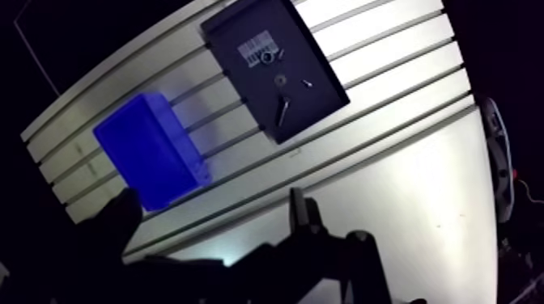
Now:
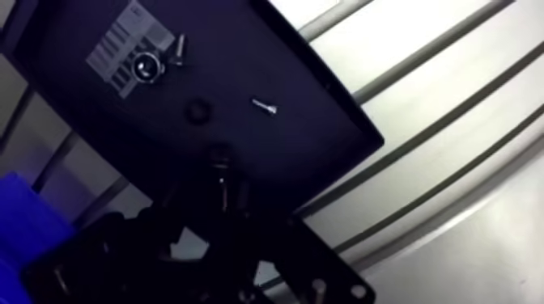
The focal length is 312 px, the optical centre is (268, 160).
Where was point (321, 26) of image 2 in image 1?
[332, 57]
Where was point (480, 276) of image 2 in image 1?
[407, 207]
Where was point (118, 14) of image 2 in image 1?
[258, 34]
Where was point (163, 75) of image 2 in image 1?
[273, 62]
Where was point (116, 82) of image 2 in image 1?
[249, 60]
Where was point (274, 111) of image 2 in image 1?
[310, 85]
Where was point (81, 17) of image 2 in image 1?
[240, 29]
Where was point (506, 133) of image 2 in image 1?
[414, 117]
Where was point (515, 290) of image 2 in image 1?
[435, 233]
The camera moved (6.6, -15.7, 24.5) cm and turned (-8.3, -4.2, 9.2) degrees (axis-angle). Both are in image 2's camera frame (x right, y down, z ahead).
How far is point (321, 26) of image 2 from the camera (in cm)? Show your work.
Same point in image 1: (332, 57)
Lens distortion: too large to triangulate
Depth by eye: about 16.5 cm
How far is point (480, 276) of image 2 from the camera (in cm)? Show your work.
Same point in image 1: (407, 207)
Lens distortion: too large to triangulate
Depth by eye: about 25.5 cm
